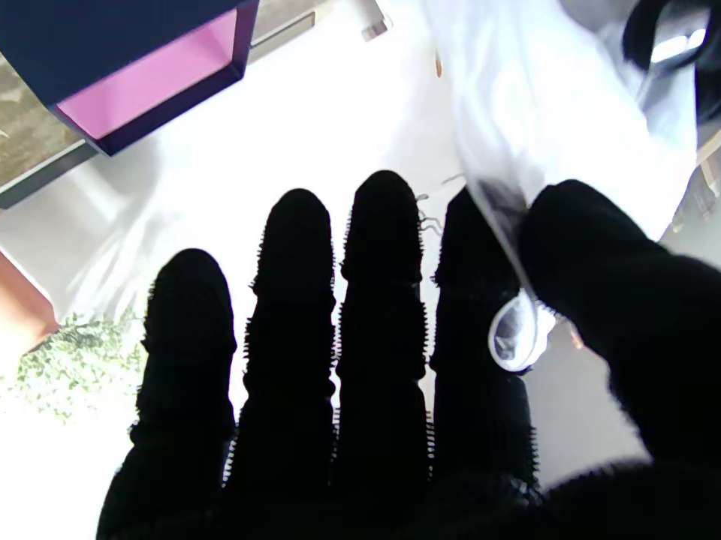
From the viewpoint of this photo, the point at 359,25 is 64.5 cm away.
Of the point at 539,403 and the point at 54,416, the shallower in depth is the point at 54,416.
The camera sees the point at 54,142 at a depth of 42.9 cm.
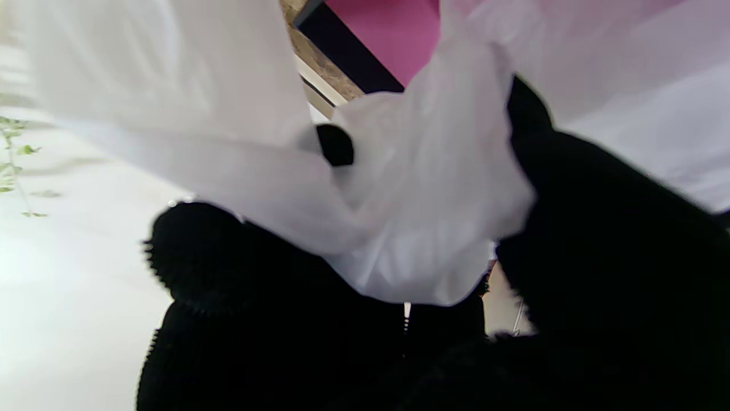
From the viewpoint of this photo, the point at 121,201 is 31.6 cm away.
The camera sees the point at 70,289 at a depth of 30.6 cm.
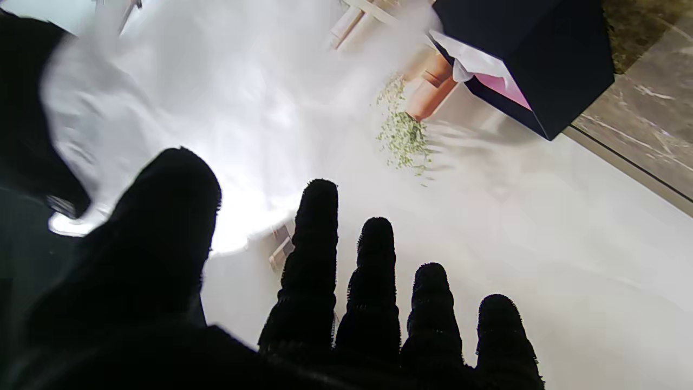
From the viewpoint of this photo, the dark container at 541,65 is 22.2 cm away.
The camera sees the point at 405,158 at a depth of 72.5 cm.
